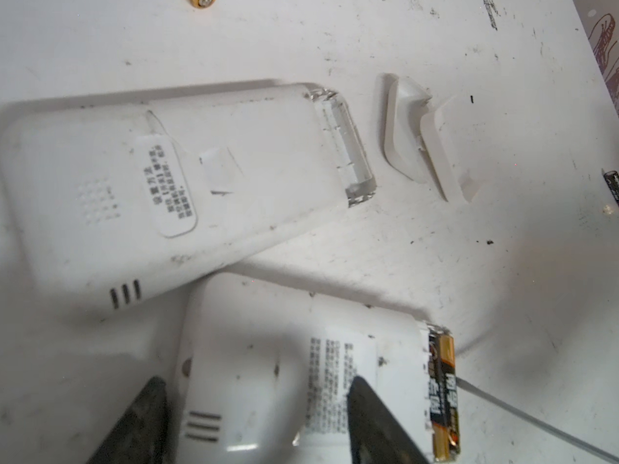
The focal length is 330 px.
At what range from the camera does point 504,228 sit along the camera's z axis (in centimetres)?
24.4

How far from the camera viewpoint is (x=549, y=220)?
11.58 inches

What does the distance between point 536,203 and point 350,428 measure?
255 mm

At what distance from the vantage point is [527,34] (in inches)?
14.22

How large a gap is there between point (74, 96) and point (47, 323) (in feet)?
0.208

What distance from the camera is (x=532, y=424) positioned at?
0.218m

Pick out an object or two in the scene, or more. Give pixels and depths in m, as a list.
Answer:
- white remote control (261, 363): 0.098 m

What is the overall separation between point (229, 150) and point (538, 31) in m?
0.428

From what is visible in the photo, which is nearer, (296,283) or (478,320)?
(296,283)

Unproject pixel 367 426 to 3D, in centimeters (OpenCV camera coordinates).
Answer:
(1.3, 4.3, 8.5)

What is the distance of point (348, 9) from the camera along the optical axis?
18.5 cm

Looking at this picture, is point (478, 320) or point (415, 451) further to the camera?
point (478, 320)

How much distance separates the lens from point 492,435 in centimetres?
19.4

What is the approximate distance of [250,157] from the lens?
0.109 meters

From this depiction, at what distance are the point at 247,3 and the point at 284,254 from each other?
10.6 cm

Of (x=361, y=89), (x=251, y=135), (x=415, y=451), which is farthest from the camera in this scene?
(x=361, y=89)

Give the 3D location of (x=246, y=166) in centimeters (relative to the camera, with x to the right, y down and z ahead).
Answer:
(-2.2, -2.1, 10.7)

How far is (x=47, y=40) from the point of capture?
0.087 meters
